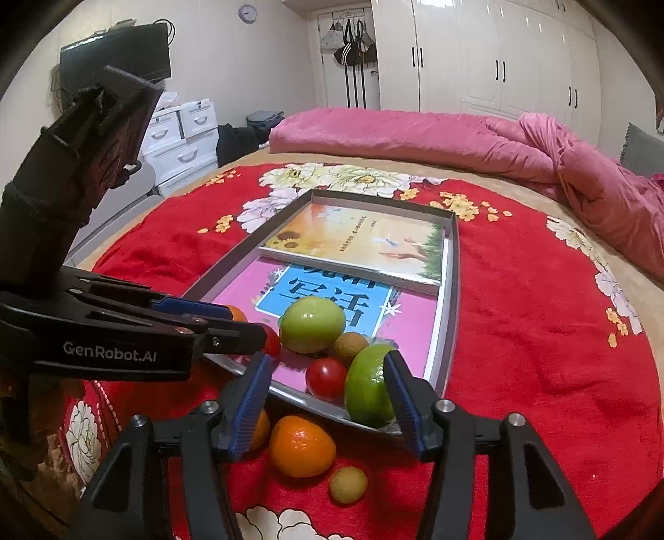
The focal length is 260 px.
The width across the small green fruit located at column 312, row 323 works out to 4.6 centimetres.
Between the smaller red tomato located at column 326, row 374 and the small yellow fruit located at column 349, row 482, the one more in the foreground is the small yellow fruit.
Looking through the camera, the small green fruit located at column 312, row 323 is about 17.8 centimetres away.
